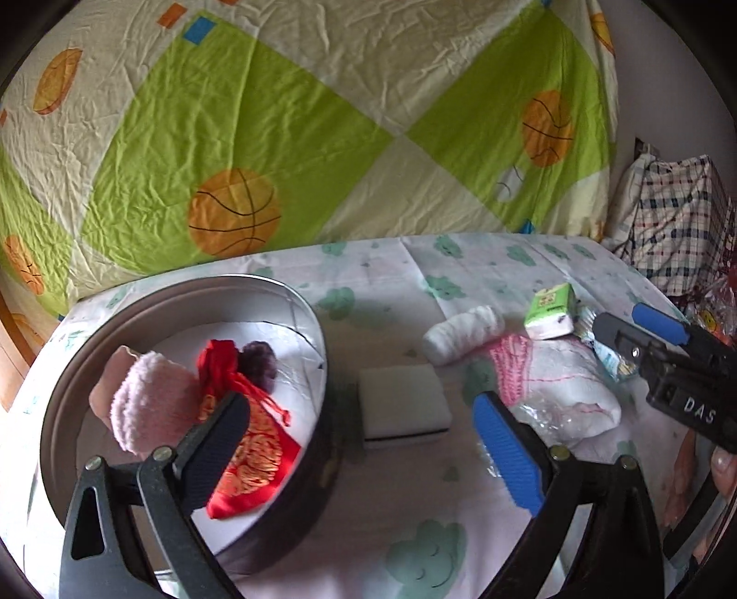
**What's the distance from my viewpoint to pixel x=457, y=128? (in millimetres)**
346

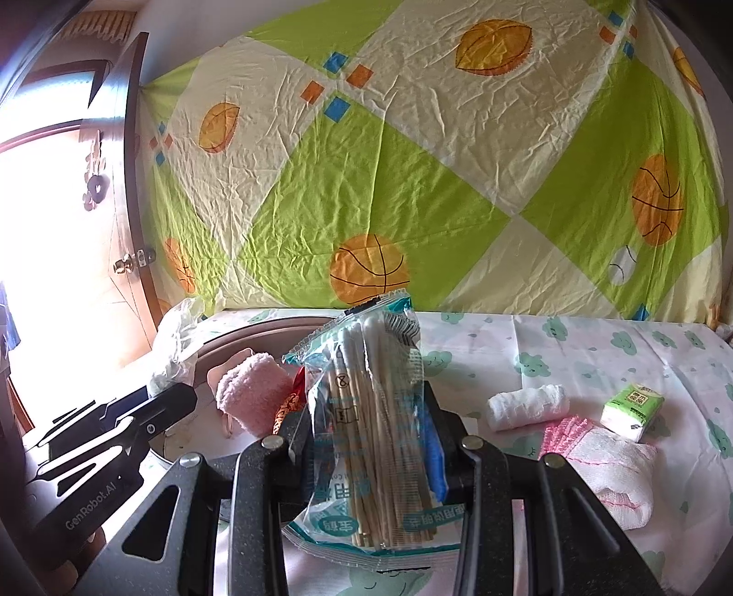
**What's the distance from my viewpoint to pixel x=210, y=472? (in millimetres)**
65

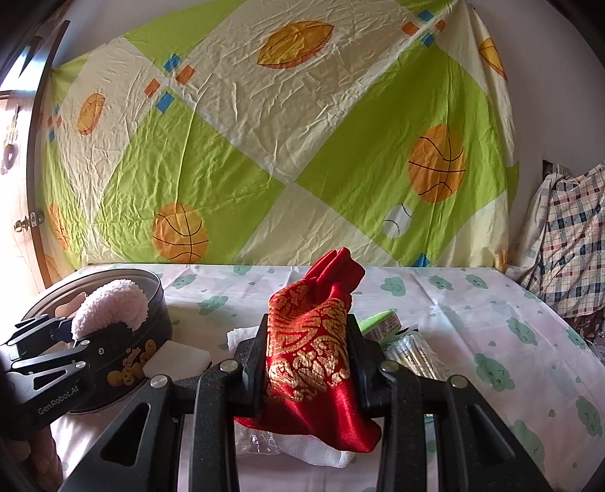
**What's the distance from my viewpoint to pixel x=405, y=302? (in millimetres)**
333

